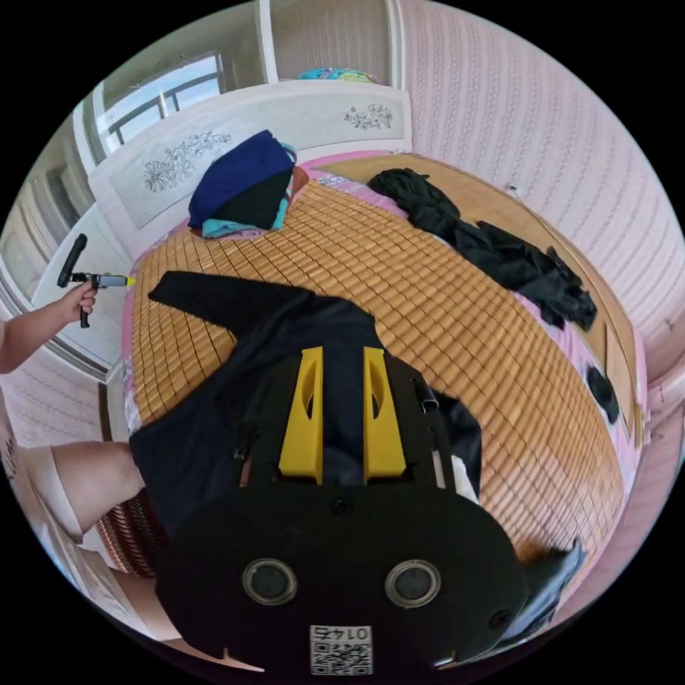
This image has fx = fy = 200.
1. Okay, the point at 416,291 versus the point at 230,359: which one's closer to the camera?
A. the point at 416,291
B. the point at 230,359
B
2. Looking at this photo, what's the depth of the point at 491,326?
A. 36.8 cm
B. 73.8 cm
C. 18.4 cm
A
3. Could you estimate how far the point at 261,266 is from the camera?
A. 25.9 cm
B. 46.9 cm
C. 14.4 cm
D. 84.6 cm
B
